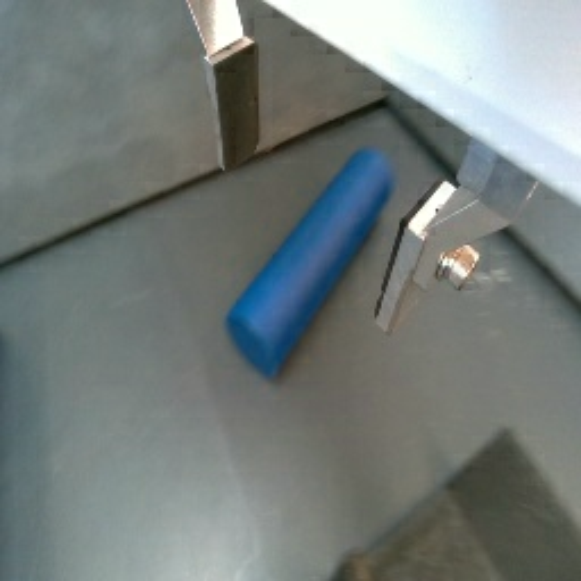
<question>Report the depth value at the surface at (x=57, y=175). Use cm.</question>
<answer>27 centimetres</answer>
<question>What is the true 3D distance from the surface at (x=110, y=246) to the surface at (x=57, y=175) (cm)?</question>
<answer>6 centimetres</answer>
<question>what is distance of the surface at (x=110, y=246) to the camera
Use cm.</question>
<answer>28 centimetres</answer>
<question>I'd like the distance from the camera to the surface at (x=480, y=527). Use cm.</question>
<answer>18 centimetres</answer>
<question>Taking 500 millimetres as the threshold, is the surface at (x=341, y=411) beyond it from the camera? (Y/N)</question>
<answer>N</answer>
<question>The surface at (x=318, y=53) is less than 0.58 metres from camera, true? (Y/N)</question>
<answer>Y</answer>
